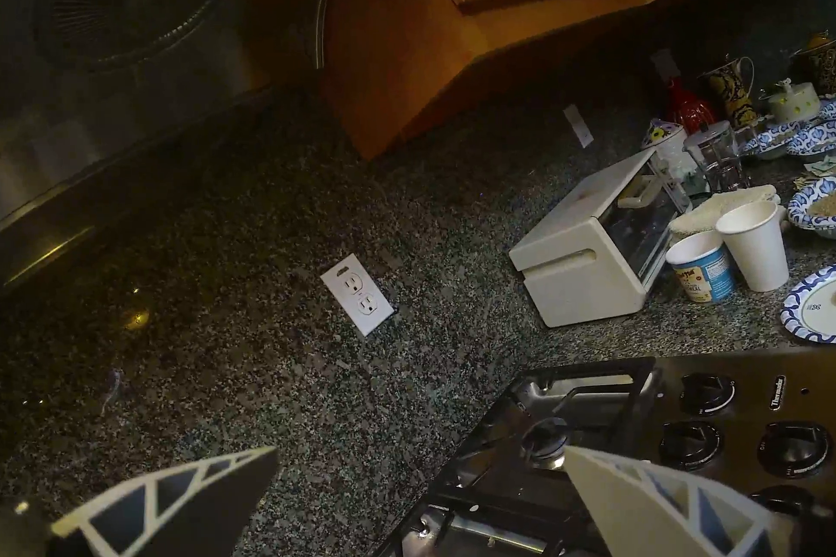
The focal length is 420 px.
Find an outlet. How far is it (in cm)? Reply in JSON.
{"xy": [349, 283], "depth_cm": 63.5}
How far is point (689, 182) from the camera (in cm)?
95.5
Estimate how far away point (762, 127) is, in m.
0.970
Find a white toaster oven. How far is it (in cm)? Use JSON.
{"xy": [590, 260], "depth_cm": 69.5}
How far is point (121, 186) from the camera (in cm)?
46.9
